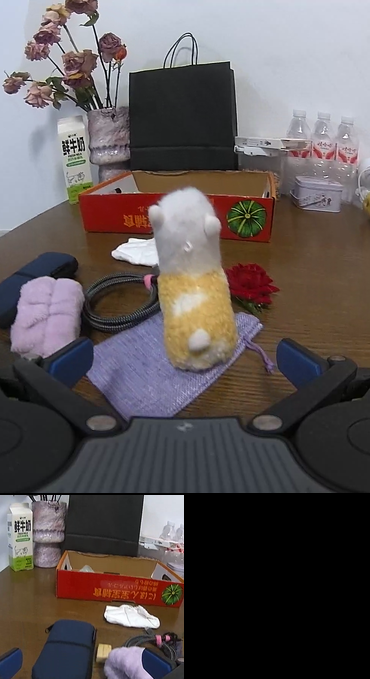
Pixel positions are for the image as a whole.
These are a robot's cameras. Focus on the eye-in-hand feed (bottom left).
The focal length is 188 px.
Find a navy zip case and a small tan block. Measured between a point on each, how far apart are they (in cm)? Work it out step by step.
Navy zip case: at (65, 654), depth ≈ 23.9 cm
Small tan block: at (103, 652), depth ≈ 26.9 cm
Gap in the image plane ≈ 5.3 cm
Depth gap = 26.9 - 23.9 = 3.0 cm
Total distance = √(gap in the image plane² + depth gap²) = √(5.3² + 3.0²) = 6.1 cm
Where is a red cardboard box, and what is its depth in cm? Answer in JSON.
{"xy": [121, 590], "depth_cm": 43.0}
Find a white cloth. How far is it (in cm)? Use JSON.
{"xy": [131, 616], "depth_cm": 37.1}
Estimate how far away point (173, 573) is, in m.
0.494
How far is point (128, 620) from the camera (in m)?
0.361
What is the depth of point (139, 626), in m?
0.350
